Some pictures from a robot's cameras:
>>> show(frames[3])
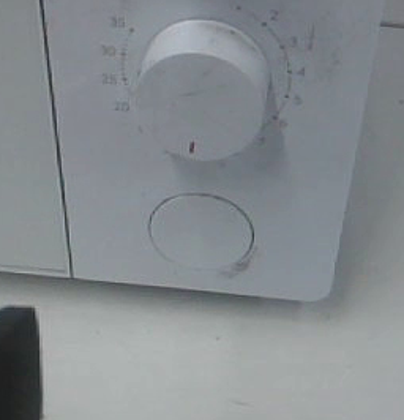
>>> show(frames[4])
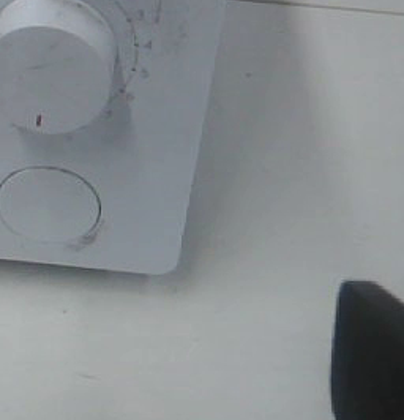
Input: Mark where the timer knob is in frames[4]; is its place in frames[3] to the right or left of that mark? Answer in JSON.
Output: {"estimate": "right"}
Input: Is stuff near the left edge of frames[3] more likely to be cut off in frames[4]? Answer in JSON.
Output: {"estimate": "yes"}
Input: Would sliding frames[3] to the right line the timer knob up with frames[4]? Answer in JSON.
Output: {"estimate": "no"}
